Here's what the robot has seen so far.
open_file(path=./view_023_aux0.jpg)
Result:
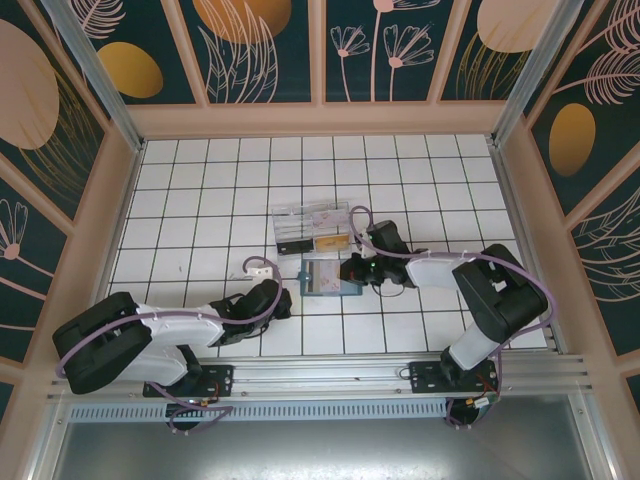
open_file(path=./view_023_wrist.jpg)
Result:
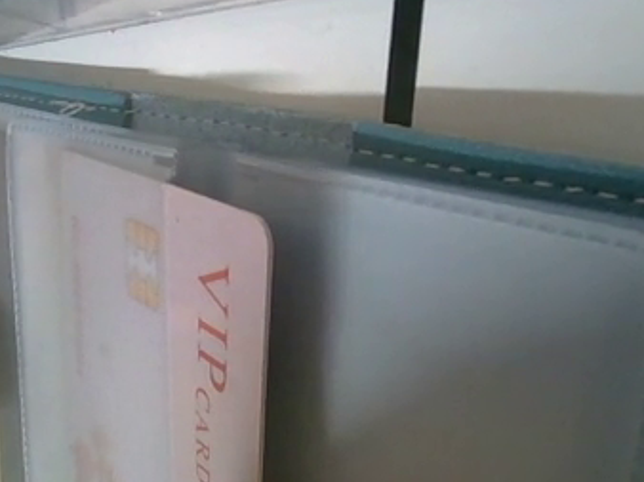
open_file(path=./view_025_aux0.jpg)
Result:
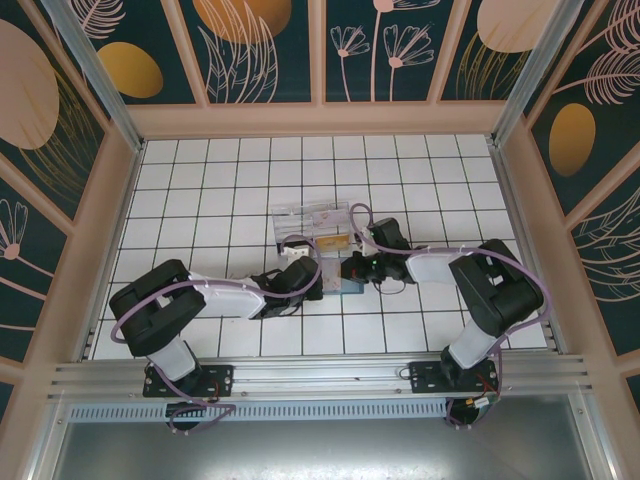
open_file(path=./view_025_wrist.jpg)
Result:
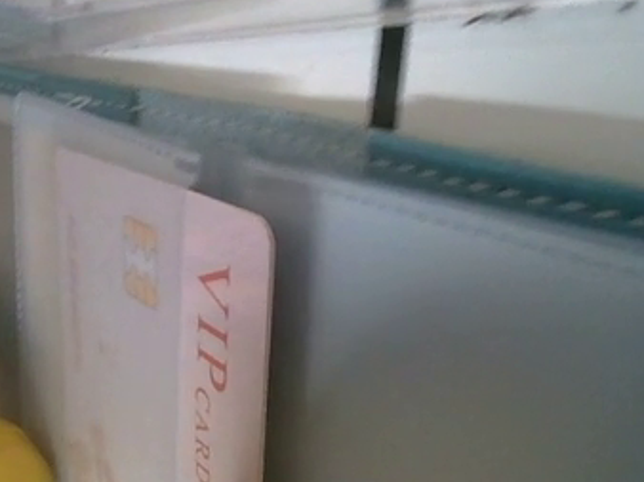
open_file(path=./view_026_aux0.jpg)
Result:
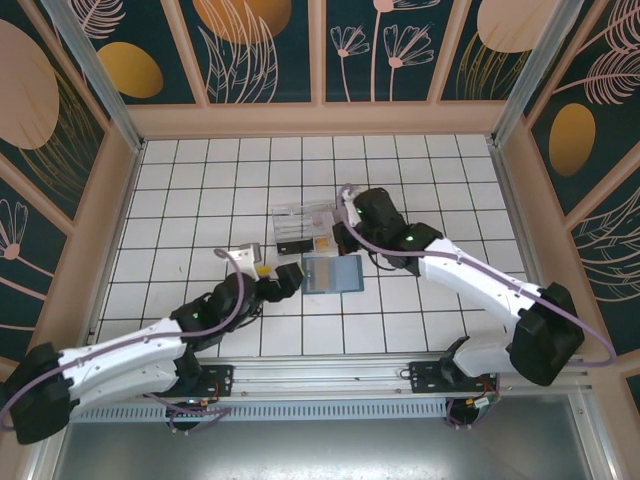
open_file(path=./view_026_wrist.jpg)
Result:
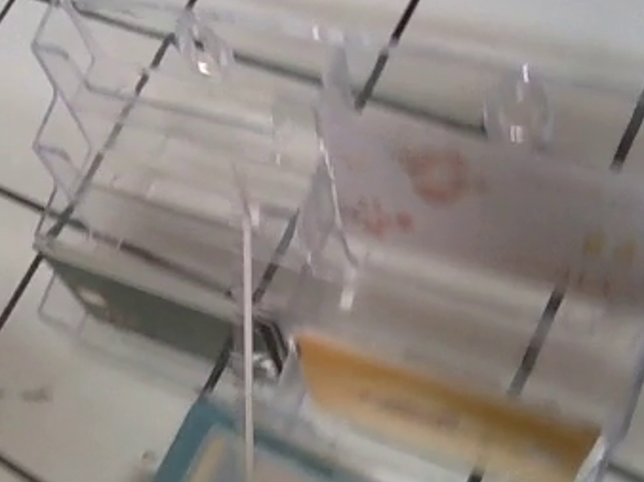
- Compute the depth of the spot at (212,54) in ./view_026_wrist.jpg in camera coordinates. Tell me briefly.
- 34 centimeters from the camera.
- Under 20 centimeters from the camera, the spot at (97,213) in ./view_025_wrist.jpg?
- Yes.
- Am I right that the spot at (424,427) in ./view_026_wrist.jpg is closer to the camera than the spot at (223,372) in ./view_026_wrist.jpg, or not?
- Yes.
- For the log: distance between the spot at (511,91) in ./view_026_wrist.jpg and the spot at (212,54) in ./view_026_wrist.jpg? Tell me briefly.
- Estimated: 13 centimeters.
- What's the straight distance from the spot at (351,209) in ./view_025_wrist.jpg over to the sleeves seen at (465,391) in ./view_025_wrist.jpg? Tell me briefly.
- Close to 2 centimeters.
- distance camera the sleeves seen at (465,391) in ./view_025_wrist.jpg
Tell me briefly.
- Depth: 7 centimeters.
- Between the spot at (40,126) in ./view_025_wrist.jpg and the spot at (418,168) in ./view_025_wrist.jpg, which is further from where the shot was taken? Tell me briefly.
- The spot at (40,126) in ./view_025_wrist.jpg, by depth.
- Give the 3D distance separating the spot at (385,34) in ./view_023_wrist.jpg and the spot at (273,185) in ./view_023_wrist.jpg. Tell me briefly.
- 2 centimeters or so.
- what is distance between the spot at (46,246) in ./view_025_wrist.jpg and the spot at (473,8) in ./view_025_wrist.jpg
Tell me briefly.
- Around 7 centimeters.
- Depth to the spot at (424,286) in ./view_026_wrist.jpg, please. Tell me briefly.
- Around 28 centimeters.
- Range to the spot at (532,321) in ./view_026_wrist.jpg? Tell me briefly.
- About 27 centimeters from the camera.
